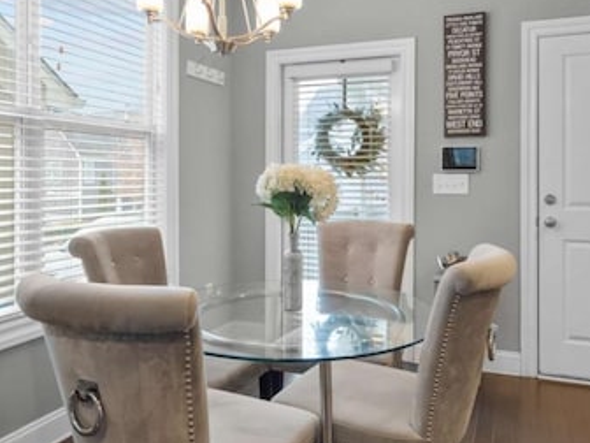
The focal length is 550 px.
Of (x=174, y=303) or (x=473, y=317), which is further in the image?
(x=473, y=317)

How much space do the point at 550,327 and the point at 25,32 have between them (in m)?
3.14

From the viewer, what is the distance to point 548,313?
325cm

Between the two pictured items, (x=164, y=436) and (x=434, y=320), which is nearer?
(x=164, y=436)

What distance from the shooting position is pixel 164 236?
3.26 meters

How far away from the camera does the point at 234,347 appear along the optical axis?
1666 mm

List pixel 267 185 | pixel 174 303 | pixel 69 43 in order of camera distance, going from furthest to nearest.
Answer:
pixel 69 43, pixel 267 185, pixel 174 303

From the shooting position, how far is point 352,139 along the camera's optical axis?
3.63m

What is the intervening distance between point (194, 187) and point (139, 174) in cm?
48

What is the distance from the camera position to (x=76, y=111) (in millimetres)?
2619

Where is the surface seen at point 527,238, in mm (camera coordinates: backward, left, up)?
(-3234, -1370, -92)

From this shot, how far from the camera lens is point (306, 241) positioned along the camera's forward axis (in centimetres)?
387

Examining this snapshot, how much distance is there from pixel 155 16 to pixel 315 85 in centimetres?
197

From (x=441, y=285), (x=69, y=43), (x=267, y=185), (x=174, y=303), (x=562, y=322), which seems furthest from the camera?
(x=562, y=322)

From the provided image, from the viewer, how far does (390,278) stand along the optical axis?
254cm

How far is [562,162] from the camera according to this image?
314 centimetres

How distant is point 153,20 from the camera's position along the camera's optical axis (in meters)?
1.90

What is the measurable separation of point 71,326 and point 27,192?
1453 millimetres

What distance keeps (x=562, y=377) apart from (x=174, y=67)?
290 cm

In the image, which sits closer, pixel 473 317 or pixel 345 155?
pixel 473 317

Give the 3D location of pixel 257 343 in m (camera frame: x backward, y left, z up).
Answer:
(-1.70, 0.11, -0.36)

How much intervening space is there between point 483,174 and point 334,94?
3.65ft

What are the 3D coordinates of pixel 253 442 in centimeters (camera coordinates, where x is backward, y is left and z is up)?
(-154, 11, -59)
